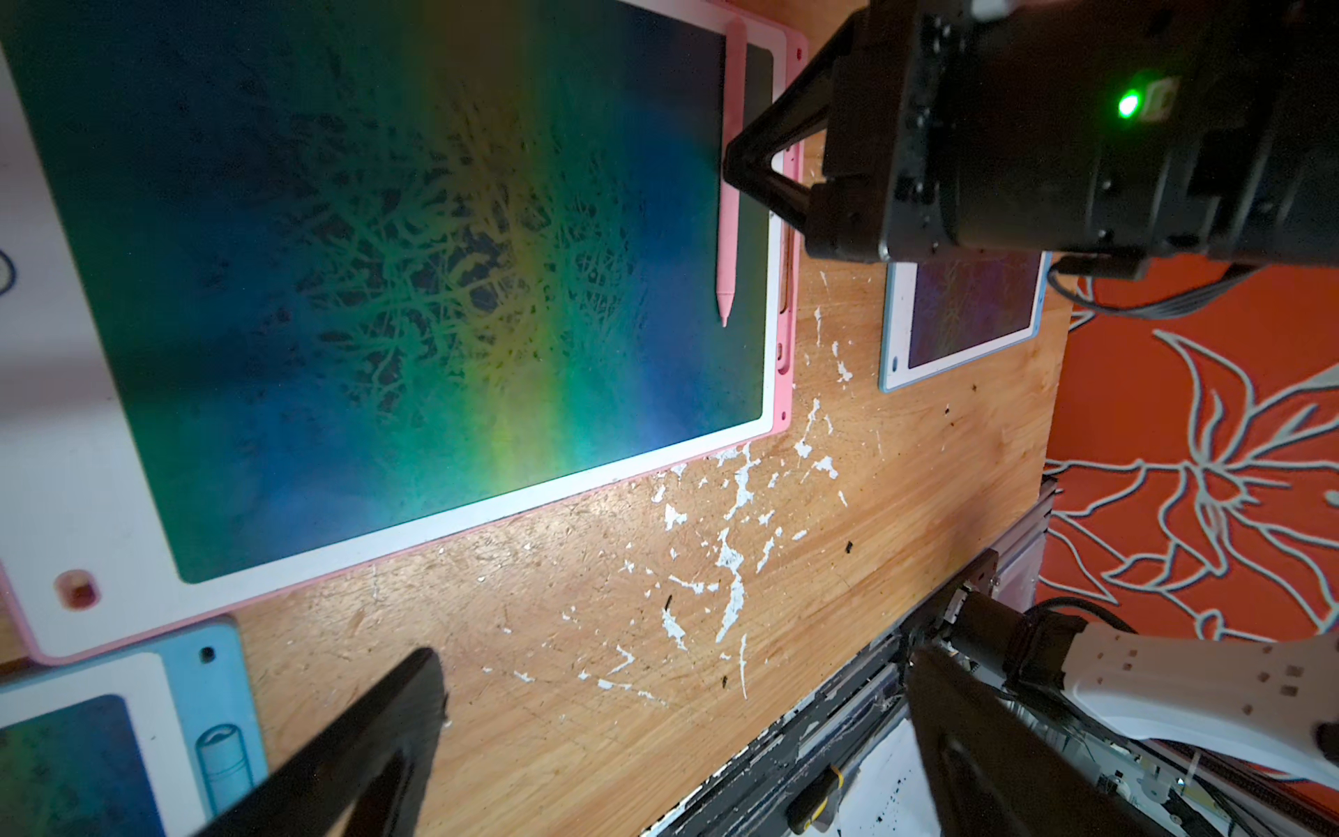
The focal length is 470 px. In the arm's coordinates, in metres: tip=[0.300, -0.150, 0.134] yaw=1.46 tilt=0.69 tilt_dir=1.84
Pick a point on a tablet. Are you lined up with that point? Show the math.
Tablet: pixel (360, 323)
Where the gripper would land if lowered vertically: (499, 491)
Gap right in the picture ≈ -0.037 m
Gap up in the picture ≈ 0.062 m
Picture right, in the arm's axes = (cos(yaw), sin(yaw)) = (cos(1.46), sin(1.46)) = (0.111, 0.994)
Picture up, in the arm's axes = (-sin(yaw), cos(yaw)) = (-0.994, 0.111)
Move = gap right × picture right + gap up × picture up = -0.037 × (0.111, 0.994) + 0.062 × (-0.994, 0.111) = (-0.066, -0.030) m
Target = tip + move = (0.300, -0.150) + (-0.066, -0.030) = (0.234, -0.180) m
Distance to move = √((-0.066)² + (-0.030)²) = 0.072 m
Lined up (within 0.02 m)? 0.072 ≥ 0.02, so no
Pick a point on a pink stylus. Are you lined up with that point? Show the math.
Pink stylus: pixel (736, 33)
Where the gripper would land if lowered vertically: (499, 491)
Gap right in the picture ≈ 0.115 m
Gap up in the picture ≈ 0.173 m
Picture right, in the arm's axes = (cos(yaw), sin(yaw)) = (cos(1.46), sin(1.46)) = (0.111, 0.994)
Picture up, in the arm's axes = (-sin(yaw), cos(yaw)) = (-0.994, 0.111)
Move = gap right × picture right + gap up × picture up = 0.115 × (0.111, 0.994) + 0.173 × (-0.994, 0.111) = (-0.159, 0.134) m
Target = tip + move = (0.300, -0.150) + (-0.159, 0.134) = (0.141, -0.016) m
Distance to move = √((-0.159)² + 0.134²) = 0.208 m
Lined up (within 0.02 m)? 0.208 ≥ 0.02, so no
